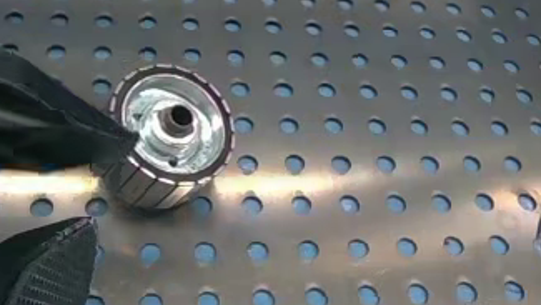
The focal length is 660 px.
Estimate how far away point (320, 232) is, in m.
0.207
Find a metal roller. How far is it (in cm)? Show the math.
Position in the image: (178, 117)
Opposite edges: (163, 209), (176, 66)
Size in pixels = √((176 - 163)² + (209 - 66)²) = 144 px
True size ≈ 4.3 cm
Depth = focal length · true size / size in pixels = 660 · 4.3 / 144 = 19.7 cm
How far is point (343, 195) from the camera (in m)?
0.217
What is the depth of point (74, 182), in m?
0.202
